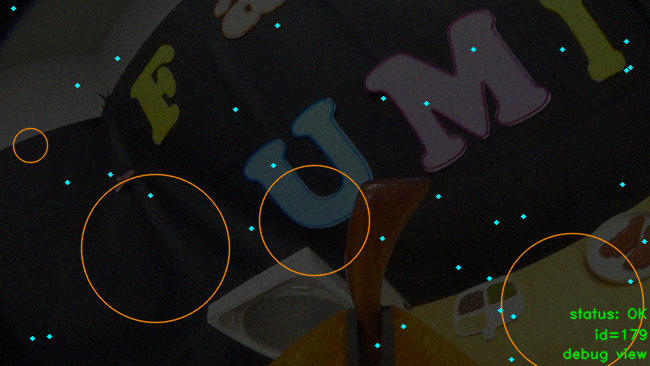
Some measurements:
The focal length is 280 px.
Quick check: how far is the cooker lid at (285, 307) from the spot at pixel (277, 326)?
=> I get 6.0 centimeters.
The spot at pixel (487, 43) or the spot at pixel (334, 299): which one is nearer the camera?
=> That would be the spot at pixel (334, 299).
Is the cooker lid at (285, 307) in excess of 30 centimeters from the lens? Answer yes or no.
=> yes
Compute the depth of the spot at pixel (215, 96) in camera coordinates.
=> Depth: 72.1 centimeters.
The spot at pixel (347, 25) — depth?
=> 59.1 centimeters.
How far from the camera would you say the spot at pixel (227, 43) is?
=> Somewhere near 69.1 centimeters.
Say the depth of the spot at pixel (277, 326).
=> About 38.8 centimeters.
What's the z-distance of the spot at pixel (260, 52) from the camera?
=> That's 68.1 centimeters.
